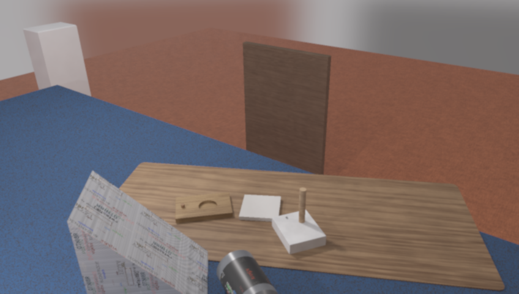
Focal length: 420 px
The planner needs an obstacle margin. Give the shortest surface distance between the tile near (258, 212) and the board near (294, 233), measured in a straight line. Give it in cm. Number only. 0.7
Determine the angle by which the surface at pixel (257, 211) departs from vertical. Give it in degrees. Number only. 90
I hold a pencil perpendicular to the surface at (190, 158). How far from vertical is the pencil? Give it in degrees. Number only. 0
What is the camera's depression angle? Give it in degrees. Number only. 27
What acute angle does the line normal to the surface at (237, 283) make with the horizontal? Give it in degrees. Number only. 51
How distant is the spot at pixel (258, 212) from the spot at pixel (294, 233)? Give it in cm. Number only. 9.5
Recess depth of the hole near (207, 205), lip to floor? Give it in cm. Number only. 0.5
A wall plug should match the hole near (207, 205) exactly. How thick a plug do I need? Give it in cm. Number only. 3.4
